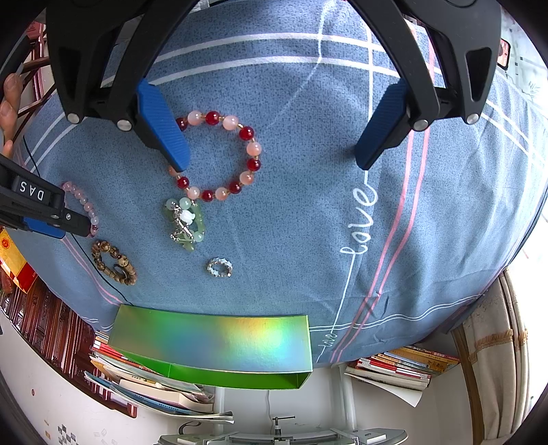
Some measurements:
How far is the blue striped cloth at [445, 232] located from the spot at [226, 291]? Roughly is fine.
23 cm

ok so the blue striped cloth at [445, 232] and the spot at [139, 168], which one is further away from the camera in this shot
the blue striped cloth at [445, 232]

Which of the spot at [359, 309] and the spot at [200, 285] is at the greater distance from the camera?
the spot at [359, 309]

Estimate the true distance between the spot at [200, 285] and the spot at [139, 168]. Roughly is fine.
13 cm

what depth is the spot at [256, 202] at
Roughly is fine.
14 cm

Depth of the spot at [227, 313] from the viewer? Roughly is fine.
24 cm

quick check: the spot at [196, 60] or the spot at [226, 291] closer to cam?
the spot at [196, 60]

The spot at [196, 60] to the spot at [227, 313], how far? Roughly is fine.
25 cm

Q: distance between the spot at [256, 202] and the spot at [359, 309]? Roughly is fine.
20 cm

